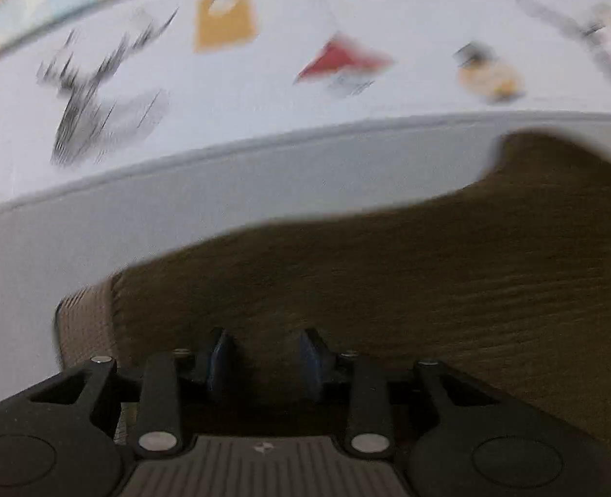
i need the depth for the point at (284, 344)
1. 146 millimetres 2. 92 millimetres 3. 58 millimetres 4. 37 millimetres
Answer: 1. 146 millimetres
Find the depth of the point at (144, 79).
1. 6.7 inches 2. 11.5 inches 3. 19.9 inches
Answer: 2. 11.5 inches
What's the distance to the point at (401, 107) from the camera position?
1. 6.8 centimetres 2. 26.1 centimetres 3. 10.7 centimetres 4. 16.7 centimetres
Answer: 2. 26.1 centimetres
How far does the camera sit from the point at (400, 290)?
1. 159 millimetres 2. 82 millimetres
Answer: 1. 159 millimetres
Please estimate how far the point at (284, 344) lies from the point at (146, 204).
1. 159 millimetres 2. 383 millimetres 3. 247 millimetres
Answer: 1. 159 millimetres
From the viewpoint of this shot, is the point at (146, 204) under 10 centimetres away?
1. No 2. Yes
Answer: 1. No
